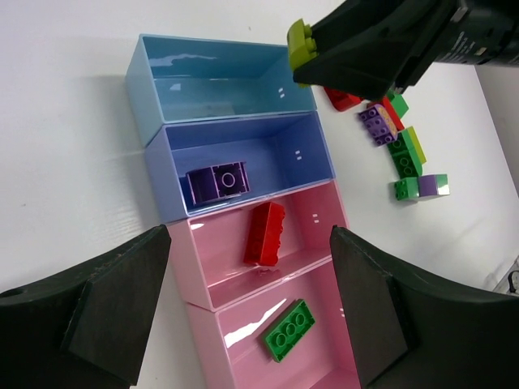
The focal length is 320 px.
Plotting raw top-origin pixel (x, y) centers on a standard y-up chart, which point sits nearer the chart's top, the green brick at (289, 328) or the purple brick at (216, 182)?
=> the green brick
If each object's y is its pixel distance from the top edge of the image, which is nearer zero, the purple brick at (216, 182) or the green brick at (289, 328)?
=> the purple brick
